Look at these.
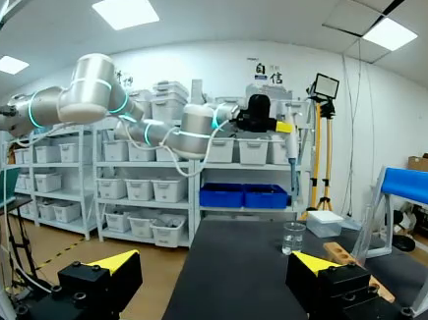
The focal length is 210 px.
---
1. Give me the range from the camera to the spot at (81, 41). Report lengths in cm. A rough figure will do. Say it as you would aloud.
two hundred twelve centimetres
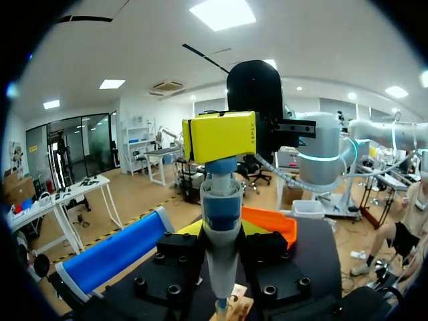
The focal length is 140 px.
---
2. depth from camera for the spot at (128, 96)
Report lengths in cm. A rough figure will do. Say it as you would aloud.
three hundred sixty-one centimetres
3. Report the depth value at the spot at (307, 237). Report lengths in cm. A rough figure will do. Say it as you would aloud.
forty-eight centimetres
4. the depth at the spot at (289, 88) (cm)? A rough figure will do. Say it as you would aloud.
three hundred fifty-two centimetres
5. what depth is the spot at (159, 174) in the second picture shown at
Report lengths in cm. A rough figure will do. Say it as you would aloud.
three hundred eighty-six centimetres
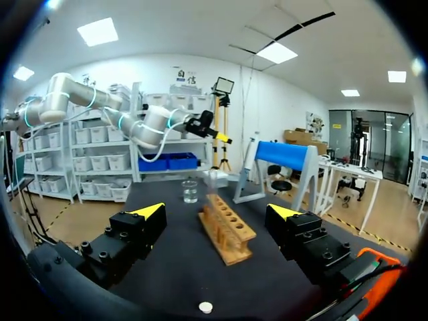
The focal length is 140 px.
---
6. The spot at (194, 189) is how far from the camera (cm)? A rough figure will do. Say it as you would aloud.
fifty-seven centimetres
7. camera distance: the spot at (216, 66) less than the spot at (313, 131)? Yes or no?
yes
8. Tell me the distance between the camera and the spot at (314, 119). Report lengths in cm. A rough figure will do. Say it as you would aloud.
three hundred eighty-five centimetres
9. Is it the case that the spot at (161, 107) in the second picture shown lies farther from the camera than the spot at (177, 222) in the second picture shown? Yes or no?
yes
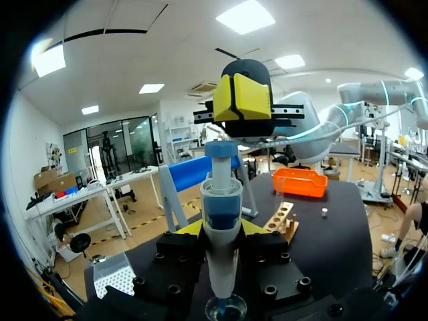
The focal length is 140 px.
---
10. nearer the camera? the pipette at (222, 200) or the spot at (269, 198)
the pipette at (222, 200)
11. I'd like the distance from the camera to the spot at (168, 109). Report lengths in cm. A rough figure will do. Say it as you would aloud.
four hundred sixty-three centimetres
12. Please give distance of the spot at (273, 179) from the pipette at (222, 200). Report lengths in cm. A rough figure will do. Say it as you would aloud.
sixty-six centimetres
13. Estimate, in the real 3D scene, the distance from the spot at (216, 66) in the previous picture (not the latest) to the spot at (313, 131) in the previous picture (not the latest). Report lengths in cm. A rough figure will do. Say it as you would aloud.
three hundred sixty-seven centimetres
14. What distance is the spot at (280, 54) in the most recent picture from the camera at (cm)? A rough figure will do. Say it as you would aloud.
two hundred one centimetres
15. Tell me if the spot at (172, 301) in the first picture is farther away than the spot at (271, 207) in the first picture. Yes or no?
no
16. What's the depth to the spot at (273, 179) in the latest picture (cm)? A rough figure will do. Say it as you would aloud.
sixty-nine centimetres
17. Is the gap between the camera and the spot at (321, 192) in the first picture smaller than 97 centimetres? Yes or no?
no
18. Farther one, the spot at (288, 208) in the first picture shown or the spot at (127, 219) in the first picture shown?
the spot at (127, 219) in the first picture shown
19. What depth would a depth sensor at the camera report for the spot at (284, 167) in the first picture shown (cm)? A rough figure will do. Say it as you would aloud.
one hundred eighty-nine centimetres
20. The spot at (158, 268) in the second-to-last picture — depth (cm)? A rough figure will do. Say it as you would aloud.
twenty-three centimetres
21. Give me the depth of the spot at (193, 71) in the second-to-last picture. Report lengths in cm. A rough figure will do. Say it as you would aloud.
two hundred thirty-three centimetres
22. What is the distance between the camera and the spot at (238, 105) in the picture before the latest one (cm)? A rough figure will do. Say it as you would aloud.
two hundred seventy-six centimetres
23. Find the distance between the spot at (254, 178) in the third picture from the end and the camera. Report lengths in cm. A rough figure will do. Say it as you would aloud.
three hundred thirty-four centimetres
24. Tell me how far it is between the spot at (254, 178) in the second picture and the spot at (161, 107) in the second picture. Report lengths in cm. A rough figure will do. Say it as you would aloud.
four hundred thirty-nine centimetres
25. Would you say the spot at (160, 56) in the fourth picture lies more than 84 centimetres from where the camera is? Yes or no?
yes
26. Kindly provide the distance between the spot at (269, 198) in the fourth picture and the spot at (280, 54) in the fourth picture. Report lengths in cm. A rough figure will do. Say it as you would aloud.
two hundred ninety-five centimetres
